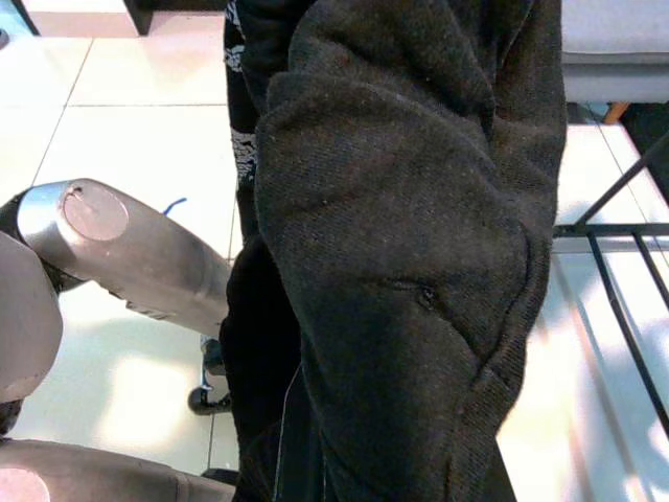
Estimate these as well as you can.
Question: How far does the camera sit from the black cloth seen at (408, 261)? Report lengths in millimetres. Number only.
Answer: 62

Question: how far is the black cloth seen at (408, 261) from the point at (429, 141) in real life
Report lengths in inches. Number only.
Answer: 0.8

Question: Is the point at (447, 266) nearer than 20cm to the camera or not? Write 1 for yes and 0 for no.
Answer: 1

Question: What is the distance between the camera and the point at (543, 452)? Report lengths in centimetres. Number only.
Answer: 77.4

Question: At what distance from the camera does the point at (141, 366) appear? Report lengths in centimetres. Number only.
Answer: 83.6

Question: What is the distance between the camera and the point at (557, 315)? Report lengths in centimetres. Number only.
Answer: 90.9

